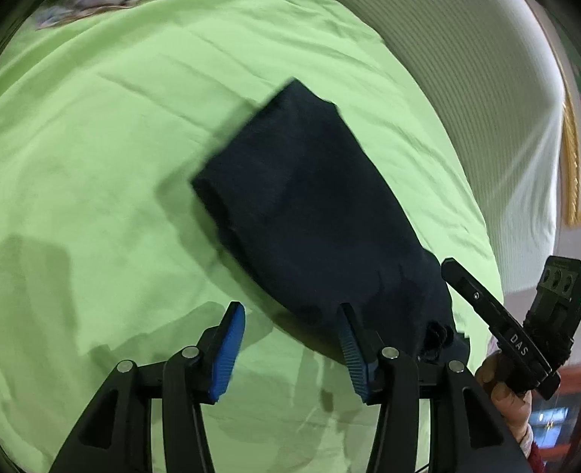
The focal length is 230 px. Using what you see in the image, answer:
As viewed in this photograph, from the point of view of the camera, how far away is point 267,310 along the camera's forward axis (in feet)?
0.51

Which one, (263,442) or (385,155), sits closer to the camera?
(263,442)

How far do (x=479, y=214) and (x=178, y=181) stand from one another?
494 millimetres

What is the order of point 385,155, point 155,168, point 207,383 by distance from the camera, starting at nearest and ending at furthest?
point 207,383 → point 155,168 → point 385,155

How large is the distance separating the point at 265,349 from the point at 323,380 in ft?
0.23

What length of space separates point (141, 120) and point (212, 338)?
0.13 m

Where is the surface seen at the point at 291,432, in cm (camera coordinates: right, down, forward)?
(0.1, 16.8, 14.8)

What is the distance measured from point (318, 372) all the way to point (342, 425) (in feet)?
0.26

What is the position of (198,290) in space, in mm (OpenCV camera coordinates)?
(-56, 32, 130)

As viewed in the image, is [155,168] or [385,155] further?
[385,155]

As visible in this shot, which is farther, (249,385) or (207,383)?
(249,385)

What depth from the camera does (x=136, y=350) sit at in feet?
0.34

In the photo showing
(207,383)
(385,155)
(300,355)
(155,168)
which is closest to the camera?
(207,383)

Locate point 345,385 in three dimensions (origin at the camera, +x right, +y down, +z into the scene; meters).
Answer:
(0.052, 0.140, 0.183)

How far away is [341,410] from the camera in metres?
0.17

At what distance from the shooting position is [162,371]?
64 millimetres

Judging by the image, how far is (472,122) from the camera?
30.0 cm

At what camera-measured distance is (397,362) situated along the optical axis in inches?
2.55

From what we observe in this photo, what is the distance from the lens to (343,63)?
246 mm

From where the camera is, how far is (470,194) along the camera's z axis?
13.25 inches

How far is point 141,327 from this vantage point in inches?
4.24

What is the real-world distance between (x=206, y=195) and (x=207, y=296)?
0.201 ft

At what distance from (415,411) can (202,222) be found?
140 millimetres
